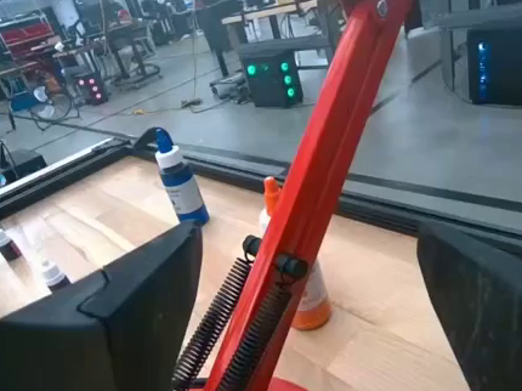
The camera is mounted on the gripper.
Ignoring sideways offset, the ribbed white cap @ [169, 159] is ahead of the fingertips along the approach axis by 31 cm.
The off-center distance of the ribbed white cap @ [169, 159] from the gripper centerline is 13 cm to the left.
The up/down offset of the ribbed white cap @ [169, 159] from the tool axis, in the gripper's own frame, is 7 cm down.
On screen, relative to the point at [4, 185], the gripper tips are lower.
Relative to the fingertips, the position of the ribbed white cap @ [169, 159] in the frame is higher.
